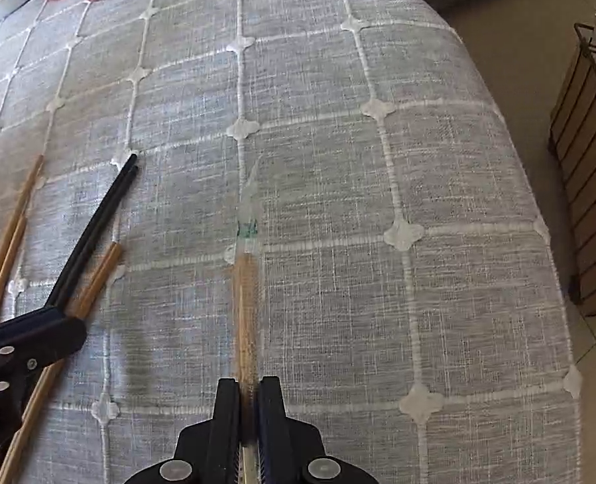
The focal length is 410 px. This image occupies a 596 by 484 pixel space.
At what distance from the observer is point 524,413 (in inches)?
5.32

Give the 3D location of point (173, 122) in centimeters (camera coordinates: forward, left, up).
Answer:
(22.0, 6.9, 7.0)

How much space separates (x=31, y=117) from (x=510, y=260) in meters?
0.323

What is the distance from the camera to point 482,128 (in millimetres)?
186

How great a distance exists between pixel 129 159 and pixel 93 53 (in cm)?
12.8

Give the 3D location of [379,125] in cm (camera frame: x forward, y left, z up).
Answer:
(19.5, -4.1, 5.8)

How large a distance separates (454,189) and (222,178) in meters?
0.111

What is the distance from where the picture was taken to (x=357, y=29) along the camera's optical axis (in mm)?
221

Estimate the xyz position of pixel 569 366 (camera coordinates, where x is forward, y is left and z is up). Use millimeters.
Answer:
(139, -117, -48)

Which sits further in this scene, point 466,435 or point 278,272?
point 278,272

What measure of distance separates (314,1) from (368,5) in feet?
0.118

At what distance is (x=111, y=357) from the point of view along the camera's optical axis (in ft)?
0.576

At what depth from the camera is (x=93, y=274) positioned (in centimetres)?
18.9

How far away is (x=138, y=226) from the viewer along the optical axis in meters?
0.199

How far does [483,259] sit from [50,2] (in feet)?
1.479

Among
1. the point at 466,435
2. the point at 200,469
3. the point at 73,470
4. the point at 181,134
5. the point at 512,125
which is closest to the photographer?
the point at 200,469

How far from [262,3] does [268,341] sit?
22.1cm

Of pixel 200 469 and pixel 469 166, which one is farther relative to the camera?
pixel 469 166

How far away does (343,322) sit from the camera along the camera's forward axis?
6.43 inches

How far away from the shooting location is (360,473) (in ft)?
0.239

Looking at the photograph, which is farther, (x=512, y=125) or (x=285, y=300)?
(x=512, y=125)

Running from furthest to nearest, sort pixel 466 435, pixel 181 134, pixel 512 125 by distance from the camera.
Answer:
1. pixel 512 125
2. pixel 181 134
3. pixel 466 435

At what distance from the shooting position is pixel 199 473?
71 millimetres
